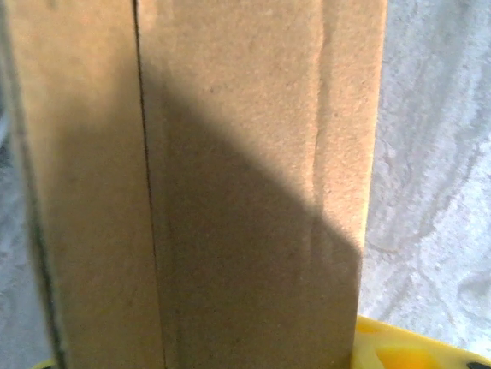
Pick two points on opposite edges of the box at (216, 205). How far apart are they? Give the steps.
Actual size ≈ 5.2 cm
Endpoints: (28, 205), (366, 205)
Size in pixels = 366 - 28 = 338 px
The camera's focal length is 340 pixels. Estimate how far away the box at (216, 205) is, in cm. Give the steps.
Distance = focal length * actual size / size in pixels = 340 * 5.2 / 338 = 5.2 cm
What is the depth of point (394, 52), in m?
0.195
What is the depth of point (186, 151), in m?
0.053
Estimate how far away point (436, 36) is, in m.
0.189
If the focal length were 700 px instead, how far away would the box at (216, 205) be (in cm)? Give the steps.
Distance = focal length * actual size / size in pixels = 700 * 5.2 / 338 = 10.8 cm
